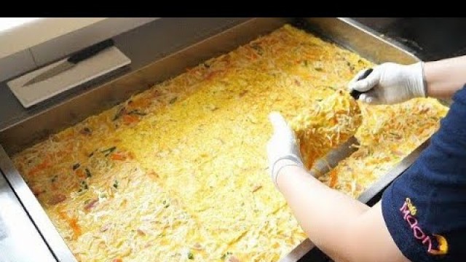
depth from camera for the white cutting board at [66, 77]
Approx. 197cm
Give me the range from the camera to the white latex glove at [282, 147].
Approx. 173cm
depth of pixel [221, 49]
Approx. 216cm
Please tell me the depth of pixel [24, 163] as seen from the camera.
Approx. 187cm
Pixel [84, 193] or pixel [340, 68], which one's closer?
Pixel [84, 193]
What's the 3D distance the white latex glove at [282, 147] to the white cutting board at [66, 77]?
Approx. 64cm
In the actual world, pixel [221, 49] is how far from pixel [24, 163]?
Approx. 66cm
